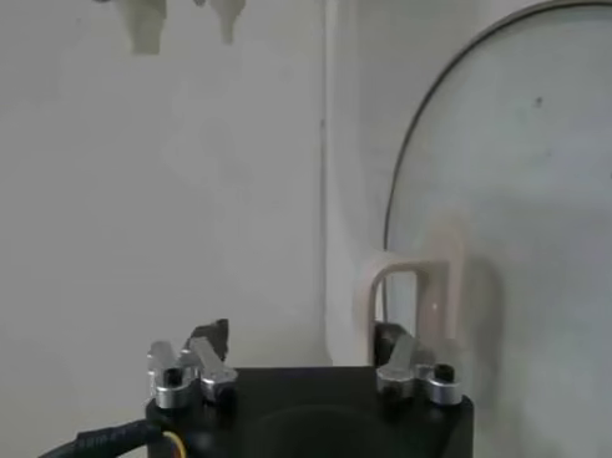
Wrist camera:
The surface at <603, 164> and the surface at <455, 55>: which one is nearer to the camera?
The surface at <603, 164>.
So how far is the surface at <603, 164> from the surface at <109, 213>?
555 mm.
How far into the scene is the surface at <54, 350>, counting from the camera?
585 mm.
